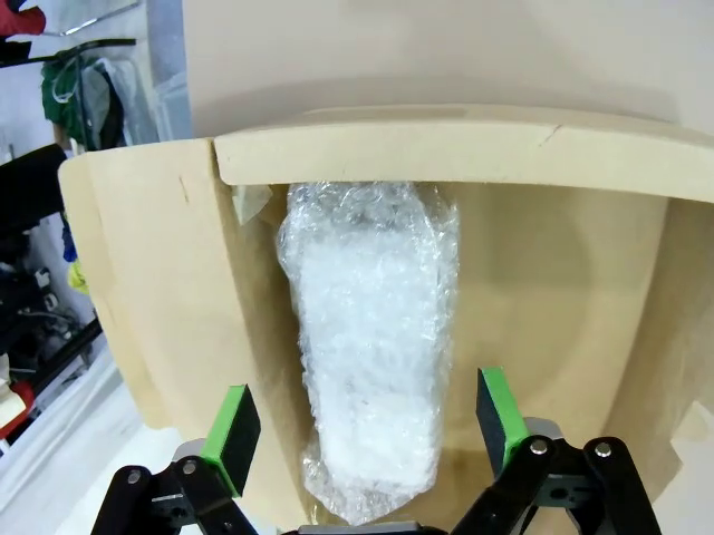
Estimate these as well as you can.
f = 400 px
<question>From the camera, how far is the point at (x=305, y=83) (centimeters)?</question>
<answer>about 17.9 centimeters</answer>
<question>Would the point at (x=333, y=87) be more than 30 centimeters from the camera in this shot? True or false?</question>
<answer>false</answer>
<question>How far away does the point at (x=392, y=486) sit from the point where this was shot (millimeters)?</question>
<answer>about 178 millimeters</answer>
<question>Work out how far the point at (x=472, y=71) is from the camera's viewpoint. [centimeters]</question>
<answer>about 15.9 centimeters</answer>
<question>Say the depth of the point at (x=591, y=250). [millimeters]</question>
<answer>about 180 millimeters</answer>
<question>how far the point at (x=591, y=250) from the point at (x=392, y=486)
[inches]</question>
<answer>about 6.0 inches</answer>
